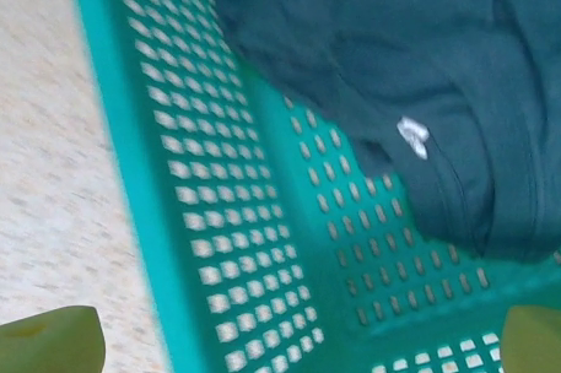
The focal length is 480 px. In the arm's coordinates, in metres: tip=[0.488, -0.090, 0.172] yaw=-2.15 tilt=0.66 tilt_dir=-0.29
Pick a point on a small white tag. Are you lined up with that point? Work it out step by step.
Small white tag: at (413, 135)
Where the gripper would land if it went straight down: (368, 270)
Gap right in the picture ≈ 0.025 m
Gap up in the picture ≈ 0.062 m
Picture right, in the arm's axes = (cos(yaw), sin(yaw)) = (cos(-2.15), sin(-2.15)) = (-0.547, -0.837)
Picture up, in the arm's axes = (-sin(yaw), cos(yaw)) = (0.837, -0.547)
Move = gap right × picture right + gap up × picture up = 0.025 × (-0.547, -0.837) + 0.062 × (0.837, -0.547) = (0.038, -0.055) m
New position = tip + move = (0.488, -0.090) + (0.038, -0.055) = (0.526, -0.145) m
Distance to move = √(0.038² + (-0.055)²) = 0.067 m
Lined up (within 0.02 m)? 0.067 ≥ 0.02, so no
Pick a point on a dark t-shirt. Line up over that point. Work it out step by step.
Dark t-shirt: at (452, 12)
Where the gripper would land if it went straight down: (368, 270)
Gap right in the picture ≈ 0.045 m
Gap up in the picture ≈ 0.114 m
Picture right, in the arm's axes = (cos(yaw), sin(yaw)) = (cos(-2.15), sin(-2.15)) = (-0.547, -0.837)
Picture up, in the arm's axes = (-sin(yaw), cos(yaw)) = (0.837, -0.547)
Move = gap right × picture right + gap up × picture up = 0.045 × (-0.547, -0.837) + 0.114 × (0.837, -0.547) = (0.071, -0.100) m
New position = tip + move = (0.488, -0.090) + (0.071, -0.100) = (0.559, -0.190) m
Distance to move = √(0.071² + (-0.100)²) = 0.123 m
Already lined up (within 0.02 m)? 0.123 ≥ 0.02, so no
